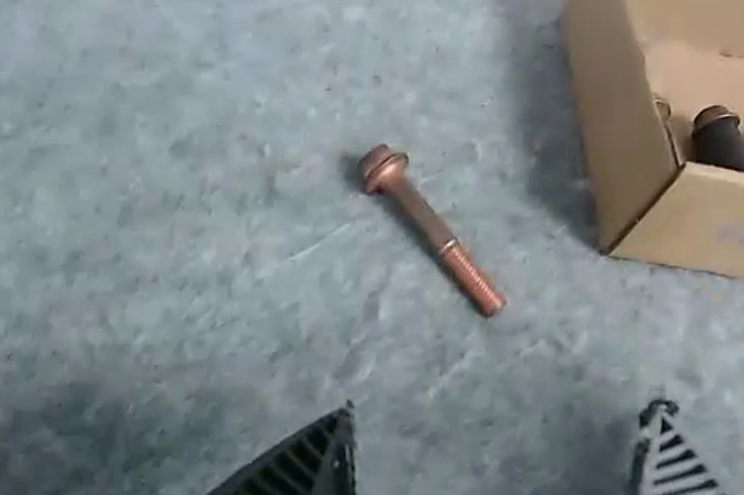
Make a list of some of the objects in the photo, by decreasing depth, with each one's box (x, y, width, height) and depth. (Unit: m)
- copper bolt: [693, 104, 46, 26]; 0.309 m
- copper bolt: [359, 145, 147, 172]; 0.252 m

